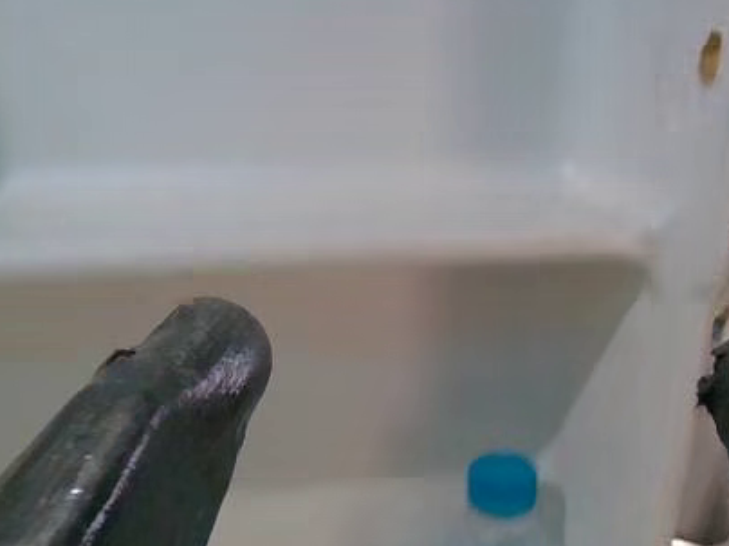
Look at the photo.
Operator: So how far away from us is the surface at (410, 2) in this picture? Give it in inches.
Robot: 10.5 in
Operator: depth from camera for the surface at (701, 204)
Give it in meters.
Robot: 0.230 m
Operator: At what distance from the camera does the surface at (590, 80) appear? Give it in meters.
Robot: 0.275 m
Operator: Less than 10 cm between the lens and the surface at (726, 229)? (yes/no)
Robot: No
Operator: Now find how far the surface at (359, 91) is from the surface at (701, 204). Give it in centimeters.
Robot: 12.7 cm
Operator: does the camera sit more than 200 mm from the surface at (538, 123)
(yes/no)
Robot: Yes
